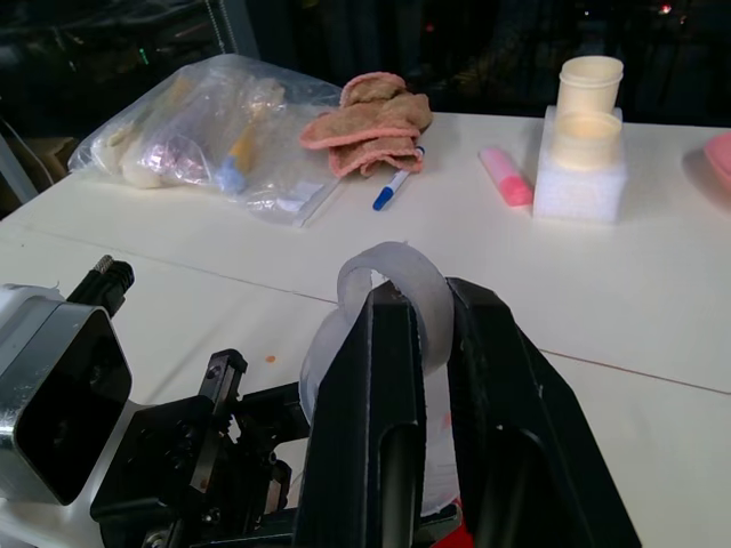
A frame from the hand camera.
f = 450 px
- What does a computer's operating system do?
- It manages the computer's hardware and lets other programs run on it.
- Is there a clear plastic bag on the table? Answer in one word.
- Yes
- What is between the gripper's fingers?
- The gripper is holding a whitish, translucent curved object that looks like a ring or loop.
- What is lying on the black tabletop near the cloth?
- The tabletop is white, not black, and a pen with a blue cap is lying on it near the cloth.
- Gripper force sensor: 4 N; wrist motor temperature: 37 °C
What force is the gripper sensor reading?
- The gripper force sensor is reading 4 N.
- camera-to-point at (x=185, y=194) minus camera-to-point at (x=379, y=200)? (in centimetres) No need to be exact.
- The point at (x=185, y=194) sits 8 cm further back.
